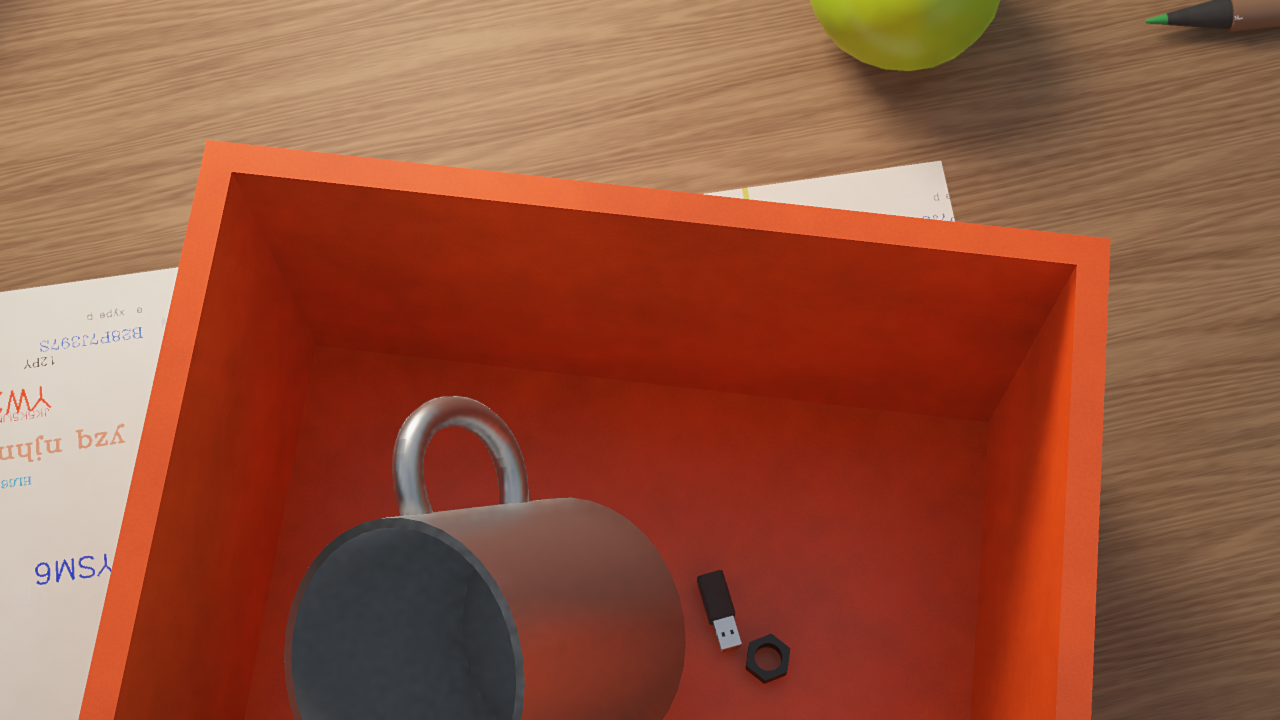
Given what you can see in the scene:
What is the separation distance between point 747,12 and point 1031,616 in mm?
332

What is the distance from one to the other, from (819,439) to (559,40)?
0.216m

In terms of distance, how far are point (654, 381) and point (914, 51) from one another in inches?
6.86

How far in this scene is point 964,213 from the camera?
31.47 inches

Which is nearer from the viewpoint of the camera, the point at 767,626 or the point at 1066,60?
the point at 767,626

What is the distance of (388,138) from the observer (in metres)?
0.813

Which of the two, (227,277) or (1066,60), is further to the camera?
(1066,60)

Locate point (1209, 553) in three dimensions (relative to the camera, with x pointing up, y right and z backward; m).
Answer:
(-0.077, 0.228, -0.749)

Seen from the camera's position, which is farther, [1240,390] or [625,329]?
[1240,390]

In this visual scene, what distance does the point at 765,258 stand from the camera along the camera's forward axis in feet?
2.077

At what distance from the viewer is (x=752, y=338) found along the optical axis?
707 mm

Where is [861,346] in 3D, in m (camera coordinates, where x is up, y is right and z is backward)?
(0.005, 0.083, -0.700)

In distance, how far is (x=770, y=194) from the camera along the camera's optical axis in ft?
2.632

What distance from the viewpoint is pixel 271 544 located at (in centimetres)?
73.7

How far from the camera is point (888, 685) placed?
72.8cm

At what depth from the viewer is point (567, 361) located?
757 mm

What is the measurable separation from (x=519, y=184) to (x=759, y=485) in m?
0.196

